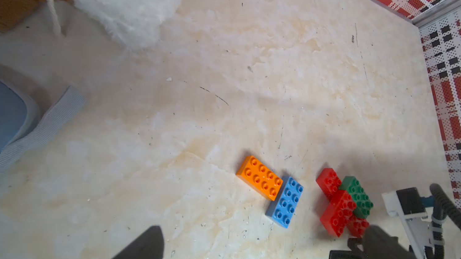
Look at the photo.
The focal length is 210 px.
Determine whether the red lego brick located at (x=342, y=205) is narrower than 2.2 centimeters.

no

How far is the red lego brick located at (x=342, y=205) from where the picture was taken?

roughly 34.2 centimeters

